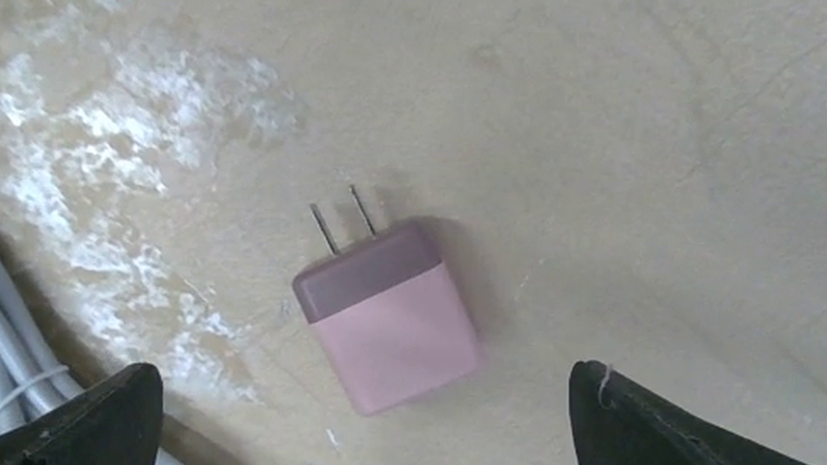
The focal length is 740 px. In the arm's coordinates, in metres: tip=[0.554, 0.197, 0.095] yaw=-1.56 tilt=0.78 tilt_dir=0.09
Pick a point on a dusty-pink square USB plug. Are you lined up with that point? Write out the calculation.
Dusty-pink square USB plug: at (381, 299)
Spot straight below the gripper: (381, 328)
Error right in the image ≈ 0.000 m
Error up in the image ≈ 0.008 m
Image right, in the arm's axes = (cos(yaw), sin(yaw)) = (cos(-1.56), sin(-1.56)) = (0.011, -1.000)
Image up, in the arm's axes = (-sin(yaw), cos(yaw)) = (1.000, 0.011)
Move = error right × image right + error up × image up = 0.000 × (0.011, -1.000) + 0.008 × (1.000, 0.011) = (0.008, 0.000) m
Goal = tip + move = (0.554, 0.197) + (0.008, 0.000) = (0.562, 0.197) m
Length of the move = √(0.008² + 0.000²) = 0.008 m
Lined up (within 0.02 m)? 0.008 < 0.02, so yes
